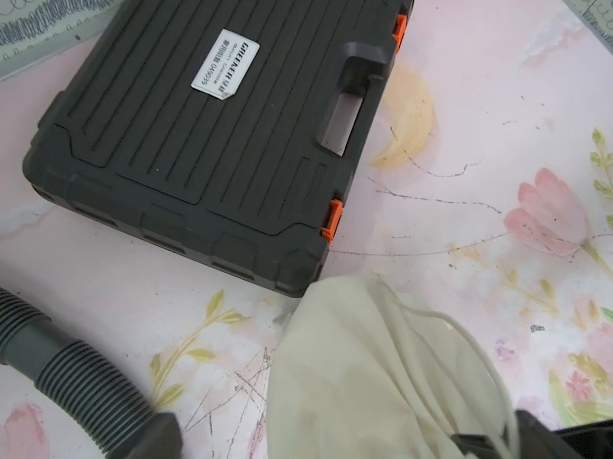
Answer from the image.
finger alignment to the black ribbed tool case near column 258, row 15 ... left 8.5 cm / up 10.8 cm
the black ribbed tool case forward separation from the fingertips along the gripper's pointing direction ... 36.0 cm
